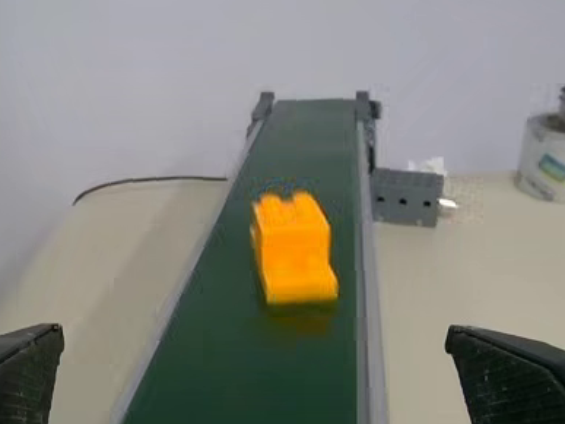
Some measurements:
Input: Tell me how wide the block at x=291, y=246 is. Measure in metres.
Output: Around 0.032m, I'd say.
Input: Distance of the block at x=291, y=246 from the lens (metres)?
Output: I'd say 0.246m.
